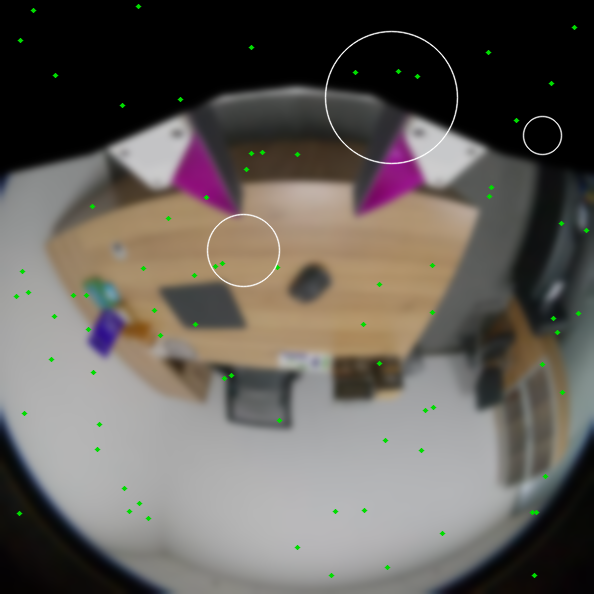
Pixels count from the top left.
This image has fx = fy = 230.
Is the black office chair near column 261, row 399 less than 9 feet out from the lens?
yes
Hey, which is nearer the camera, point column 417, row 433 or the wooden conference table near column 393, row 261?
the wooden conference table near column 393, row 261
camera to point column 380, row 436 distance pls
approx. 5 feet
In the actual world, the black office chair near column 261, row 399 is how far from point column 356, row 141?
approx. 5 feet
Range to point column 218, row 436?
approx. 5 feet
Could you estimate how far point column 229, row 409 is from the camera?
approx. 4 feet
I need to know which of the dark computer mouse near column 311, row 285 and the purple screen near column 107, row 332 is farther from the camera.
the purple screen
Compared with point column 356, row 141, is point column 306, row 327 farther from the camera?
no
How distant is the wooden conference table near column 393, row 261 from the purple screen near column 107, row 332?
approx. 4 feet
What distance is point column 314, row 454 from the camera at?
approx. 5 feet
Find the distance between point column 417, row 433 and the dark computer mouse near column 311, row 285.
approx. 6 feet
